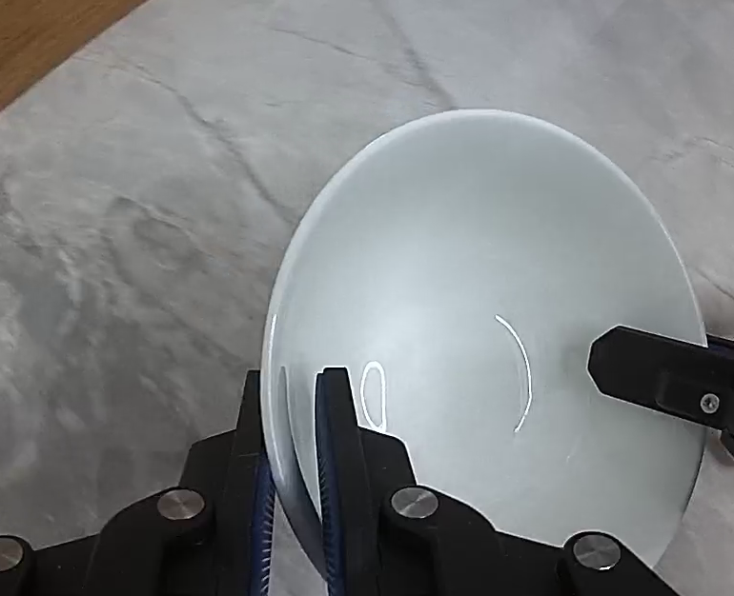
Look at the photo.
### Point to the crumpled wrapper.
I can't spot any crumpled wrapper.

### How far does the camera sit from the large white bowl at (x=466, y=297)? Tell me briefly.
0.163 m, roughly.

### Depth estimate for the spot at (x=529, y=534), please. Tell me briefly.
Estimated at 0.146 m.

